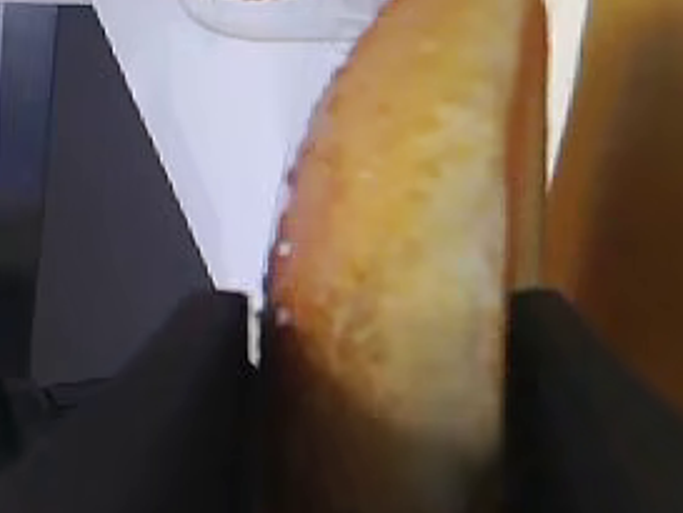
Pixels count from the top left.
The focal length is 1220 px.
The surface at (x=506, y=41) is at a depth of 0.119 metres.
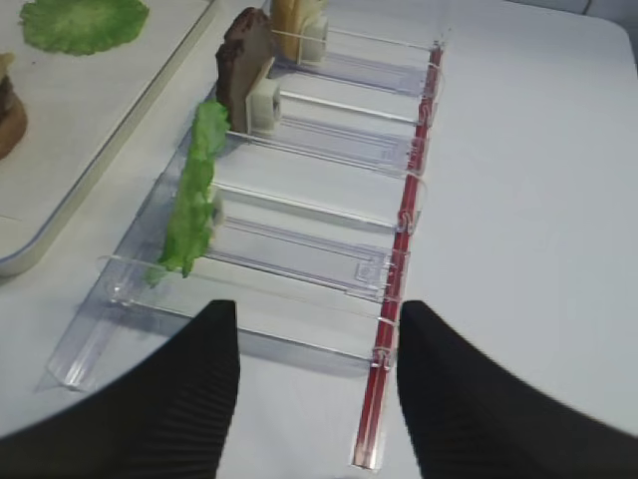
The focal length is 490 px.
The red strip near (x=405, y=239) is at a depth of 0.352 metres.
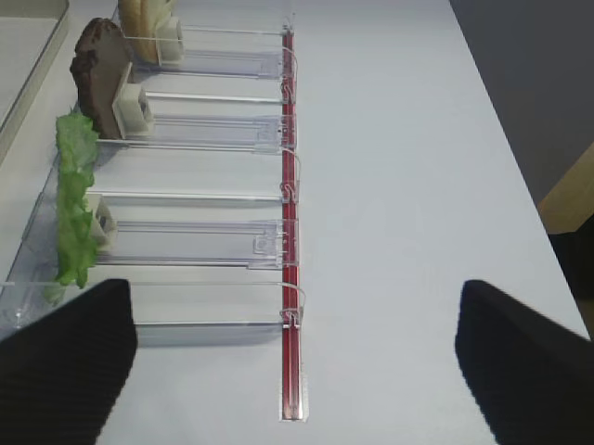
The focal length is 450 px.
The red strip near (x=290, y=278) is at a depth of 0.320 metres.
